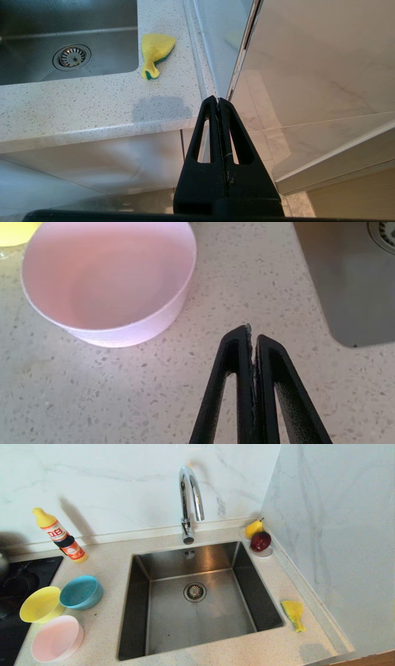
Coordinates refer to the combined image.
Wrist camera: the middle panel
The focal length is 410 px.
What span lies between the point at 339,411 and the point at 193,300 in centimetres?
13.1

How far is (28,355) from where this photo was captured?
0.300m

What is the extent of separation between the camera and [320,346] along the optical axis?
28.3 centimetres

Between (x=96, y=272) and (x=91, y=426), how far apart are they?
11.8 centimetres

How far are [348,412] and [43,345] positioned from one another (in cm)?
22.1

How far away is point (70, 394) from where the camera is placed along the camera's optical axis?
28.2 cm

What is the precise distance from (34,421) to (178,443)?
100mm

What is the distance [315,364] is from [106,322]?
0.497ft

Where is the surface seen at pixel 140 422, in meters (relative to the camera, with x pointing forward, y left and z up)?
(0.268, 0.037, -0.059)

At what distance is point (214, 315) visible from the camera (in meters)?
0.301

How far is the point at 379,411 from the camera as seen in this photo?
0.259 m

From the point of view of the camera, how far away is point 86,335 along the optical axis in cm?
26.8

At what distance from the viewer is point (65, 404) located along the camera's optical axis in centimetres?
27.8

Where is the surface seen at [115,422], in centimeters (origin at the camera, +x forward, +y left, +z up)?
(26.9, 5.4, -5.9)

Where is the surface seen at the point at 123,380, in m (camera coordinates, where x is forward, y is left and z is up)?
(0.283, 0.051, -0.034)

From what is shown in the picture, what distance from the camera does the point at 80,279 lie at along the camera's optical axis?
31.3 cm

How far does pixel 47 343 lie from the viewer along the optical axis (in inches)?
11.97

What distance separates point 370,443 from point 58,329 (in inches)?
9.17
